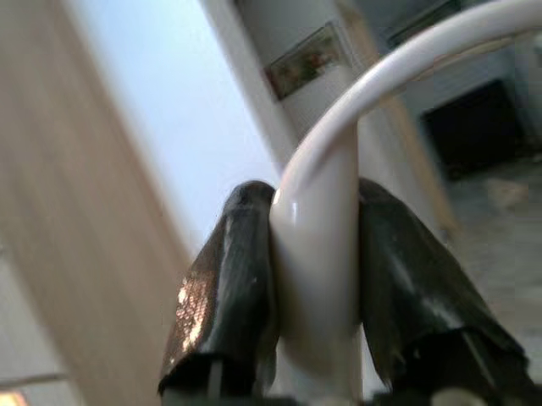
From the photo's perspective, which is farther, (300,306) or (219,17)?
(219,17)

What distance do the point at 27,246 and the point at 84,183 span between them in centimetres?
21.0

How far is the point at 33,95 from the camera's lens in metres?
0.90

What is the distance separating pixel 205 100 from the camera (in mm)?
892

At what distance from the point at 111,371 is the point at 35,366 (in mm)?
162

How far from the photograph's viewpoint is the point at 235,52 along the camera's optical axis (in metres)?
0.89

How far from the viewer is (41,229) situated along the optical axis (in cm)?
82.1

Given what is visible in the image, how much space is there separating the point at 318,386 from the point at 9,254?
3.032 feet

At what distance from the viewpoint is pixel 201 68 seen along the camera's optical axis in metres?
0.88

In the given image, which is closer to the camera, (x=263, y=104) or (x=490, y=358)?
(x=490, y=358)

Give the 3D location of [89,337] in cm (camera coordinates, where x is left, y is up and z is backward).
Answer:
(43.2, -33.5, -80.8)

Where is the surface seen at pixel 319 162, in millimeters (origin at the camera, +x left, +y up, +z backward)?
(-9, 7, -66)

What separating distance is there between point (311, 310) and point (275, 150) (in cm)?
81.0

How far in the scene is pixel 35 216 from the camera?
0.82 m

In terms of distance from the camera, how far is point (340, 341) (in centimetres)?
7.4

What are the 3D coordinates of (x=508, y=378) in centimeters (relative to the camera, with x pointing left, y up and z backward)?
(-6.0, -4.6, -8.6)

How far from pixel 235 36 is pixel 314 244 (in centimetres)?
96.4

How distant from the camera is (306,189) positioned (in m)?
0.07

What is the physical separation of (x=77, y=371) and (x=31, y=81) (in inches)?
29.41

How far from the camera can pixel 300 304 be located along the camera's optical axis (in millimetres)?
72

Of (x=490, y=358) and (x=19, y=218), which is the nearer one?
(x=490, y=358)
